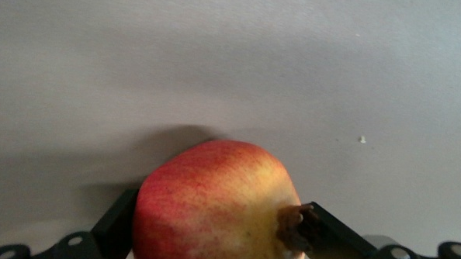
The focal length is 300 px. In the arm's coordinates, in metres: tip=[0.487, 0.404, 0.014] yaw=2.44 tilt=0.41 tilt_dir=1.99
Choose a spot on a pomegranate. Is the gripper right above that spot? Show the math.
Pomegranate: pixel (217, 207)
Going straight down, the gripper lands at: (225, 194)
Offset right in the image ≈ -0.015 m
Offset up in the image ≈ 0.024 m, ignoring height (the point only appears below the landing spot because of the viewpoint)
Image right, in the arm's axes = (cos(yaw), sin(yaw)) = (cos(2.44), sin(2.44)) = (-0.764, 0.645)
Image up, in the arm's axes = (-sin(yaw), cos(yaw)) = (-0.645, -0.764)
Move = offset right × image right + offset up × image up = -0.015 × (-0.764, 0.645) + 0.024 × (-0.645, -0.764) = (-0.004, -0.028) m
Goal = tip + move = (0.487, 0.404) + (-0.004, -0.028) = (0.483, 0.376) m
Length of the move = √((-0.004)² + (-0.028)²) = 0.028 m
Lined up (within 0.02 m)? 0.028 ≥ 0.02, so no
